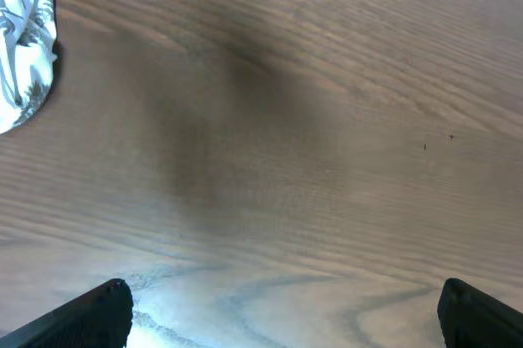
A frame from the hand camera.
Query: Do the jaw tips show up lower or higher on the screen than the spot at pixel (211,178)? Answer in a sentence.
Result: The jaw tips are lower in the photo.
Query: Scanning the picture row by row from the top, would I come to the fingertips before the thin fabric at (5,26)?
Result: No.
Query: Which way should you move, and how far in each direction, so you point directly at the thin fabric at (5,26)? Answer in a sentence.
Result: Shift 182 mm to the left and 70 mm up.
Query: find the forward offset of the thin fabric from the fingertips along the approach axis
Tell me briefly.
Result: Looks like 166 mm.
